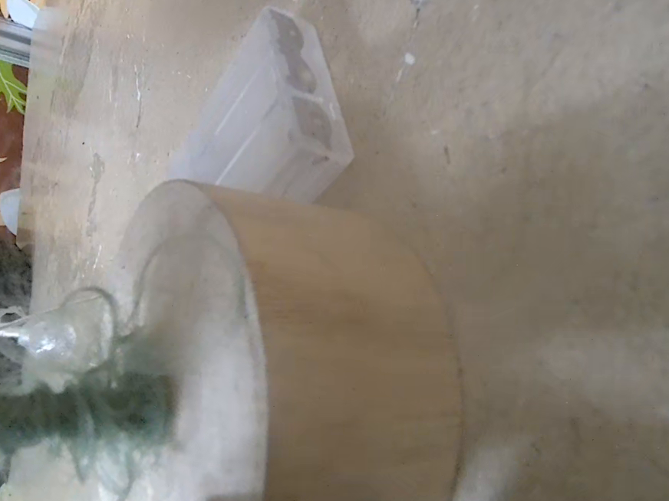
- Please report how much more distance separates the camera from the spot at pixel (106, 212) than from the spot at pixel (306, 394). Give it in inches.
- 9.1 inches
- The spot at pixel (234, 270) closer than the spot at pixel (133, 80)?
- Yes
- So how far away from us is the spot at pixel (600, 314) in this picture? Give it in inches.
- 3.7 inches
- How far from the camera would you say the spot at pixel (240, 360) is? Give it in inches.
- 3.5 inches
